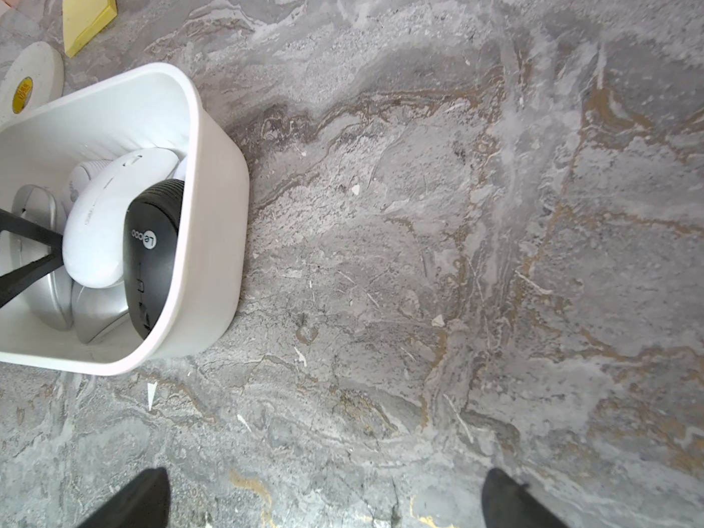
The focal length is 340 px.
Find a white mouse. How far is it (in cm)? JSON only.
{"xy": [95, 222], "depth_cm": 21.4}
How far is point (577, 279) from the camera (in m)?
0.152
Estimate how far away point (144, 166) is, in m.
0.237
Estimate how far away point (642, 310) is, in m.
0.141
